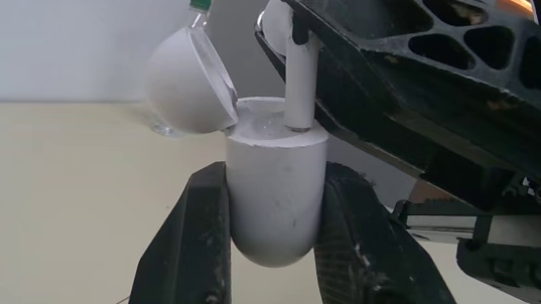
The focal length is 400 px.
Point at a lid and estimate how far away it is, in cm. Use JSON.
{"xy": [184, 84], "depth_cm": 7.5}
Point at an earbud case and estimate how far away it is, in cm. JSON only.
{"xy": [275, 215], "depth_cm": 7.6}
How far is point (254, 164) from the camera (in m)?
0.07
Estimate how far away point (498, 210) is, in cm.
9.5
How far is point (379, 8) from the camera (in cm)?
6.8
